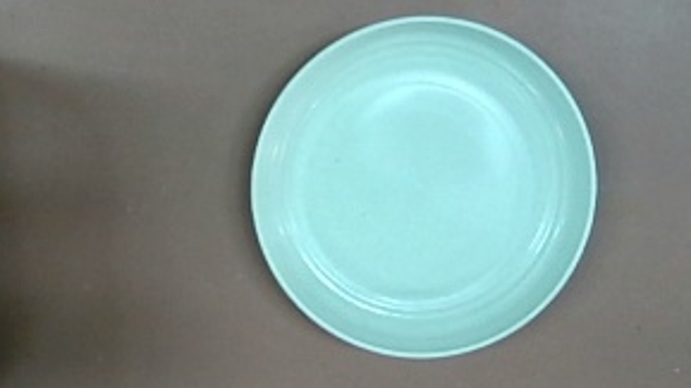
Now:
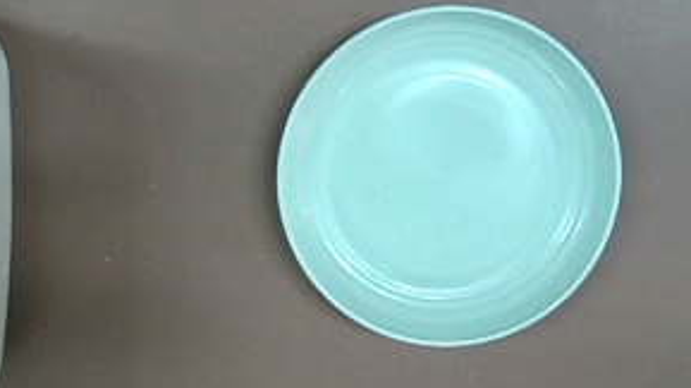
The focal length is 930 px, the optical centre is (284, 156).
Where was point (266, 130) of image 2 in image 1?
[239, 150]
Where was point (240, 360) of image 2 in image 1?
[225, 381]
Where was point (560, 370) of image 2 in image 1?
[547, 375]
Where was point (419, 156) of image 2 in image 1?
[394, 168]
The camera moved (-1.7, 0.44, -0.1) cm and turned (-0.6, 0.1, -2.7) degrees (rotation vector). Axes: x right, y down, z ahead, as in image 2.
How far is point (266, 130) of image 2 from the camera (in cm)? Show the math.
Match in image 1: (239, 150)
Lens distortion: small
With the camera's turn undone = (239, 150) rotated by (0.6, -0.1, 2.7) degrees = (238, 138)
Shift in x = 238 − 266 = -28 px
Pixels from centre = 238 − 284 = -46 px
Depth = (focal length × move right − pixels from centre × move ahead) ÷ shift = (930 × (-1.7) − (-46) × (-0.1)) ÷ (-28) = (-1581 − 4.6) ÷ (-28) = -1585.6 ÷ (-28) = 56.6 cm
